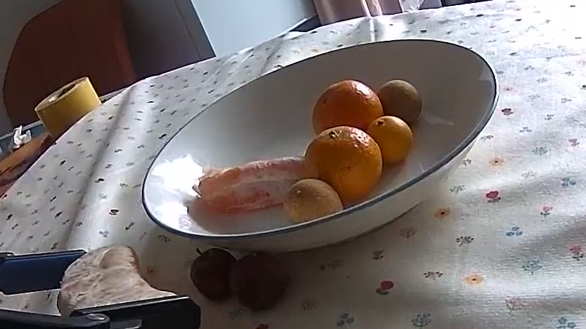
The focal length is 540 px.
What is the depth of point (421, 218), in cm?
25.7
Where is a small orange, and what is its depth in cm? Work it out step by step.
Pixel: (343, 156)
Endpoints: (314, 139), (375, 183)
Apparent size = √((375 − 314)² + (183 − 139)²) = 75 px
Real size ≈ 3.8 cm
Distance from the camera = focal length × real size ÷ apparent size = 540 × 3.8 ÷ 75 = 27.4 cm
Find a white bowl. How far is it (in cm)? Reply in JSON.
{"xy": [263, 120], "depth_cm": 36.5}
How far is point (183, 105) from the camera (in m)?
0.518
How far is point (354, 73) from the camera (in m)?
0.361
